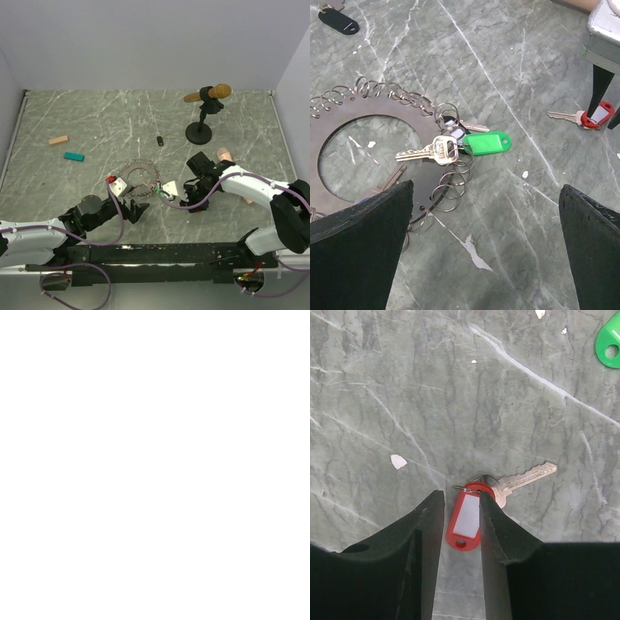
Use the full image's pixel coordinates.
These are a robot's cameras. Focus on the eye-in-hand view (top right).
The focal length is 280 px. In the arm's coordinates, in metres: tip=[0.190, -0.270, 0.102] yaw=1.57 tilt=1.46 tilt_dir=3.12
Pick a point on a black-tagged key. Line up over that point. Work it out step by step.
Black-tagged key: at (339, 21)
Spot straight below the gripper: (470, 238)
Error right in the image ≈ -0.165 m
Error up in the image ≈ 0.235 m
Image right, in the arm's axes = (cos(yaw), sin(yaw)) = (cos(1.57), sin(1.57)) = (0.001, 1.000)
Image up, in the arm's axes = (-sin(yaw), cos(yaw)) = (-1.000, 0.001)
Move = error right · image right + error up · image up = -0.165 · (0.001, 1.000) + 0.235 · (-1.000, 0.001) = (-0.235, -0.165) m
Target = tip + move = (0.190, -0.270) + (-0.235, -0.165) = (-0.045, -0.435) m
Length of the move = √((-0.235)² + (-0.165)²) = 0.287 m
Lined up before the move (within 0.02 m)? 0.287 ≥ 0.02, so no
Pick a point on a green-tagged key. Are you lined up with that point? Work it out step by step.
Green-tagged key: at (484, 143)
Spot straight below the gripper: (470, 238)
Error right in the image ≈ 0.007 m
Error up in the image ≈ 0.087 m
Image right, in the arm's axes = (cos(yaw), sin(yaw)) = (cos(1.57), sin(1.57)) = (0.001, 1.000)
Image up, in the arm's axes = (-sin(yaw), cos(yaw)) = (-1.000, 0.001)
Move = error right · image right + error up · image up = 0.007 · (0.001, 1.000) + 0.087 · (-1.000, 0.001) = (-0.087, 0.007) m
Target = tip + move = (0.190, -0.270) + (-0.087, 0.007) = (0.103, -0.263) m
Length of the move = √((-0.087)² + 0.007²) = 0.087 m
Lined up (within 0.02 m)? 0.087 ≥ 0.02, so no
